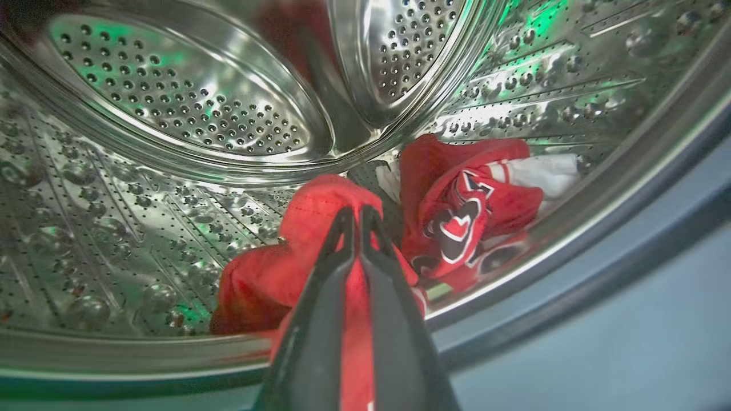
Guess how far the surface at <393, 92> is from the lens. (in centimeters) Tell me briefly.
The depth of the surface at <393, 92> is 39.7 cm.
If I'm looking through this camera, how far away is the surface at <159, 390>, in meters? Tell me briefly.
Along the camera's viewing axis, the surface at <159, 390> is 0.128 m out.
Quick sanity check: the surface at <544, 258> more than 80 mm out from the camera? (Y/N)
Y
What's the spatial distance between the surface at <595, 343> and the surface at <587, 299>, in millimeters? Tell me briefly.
The straight-line distance between the surface at <595, 343> and the surface at <587, 299> is 21 mm.
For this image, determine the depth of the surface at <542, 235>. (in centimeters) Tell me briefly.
The distance from the camera to the surface at <542, 235> is 18.2 cm.
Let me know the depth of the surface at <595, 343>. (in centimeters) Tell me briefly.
The distance from the camera to the surface at <595, 343> is 13.2 cm.
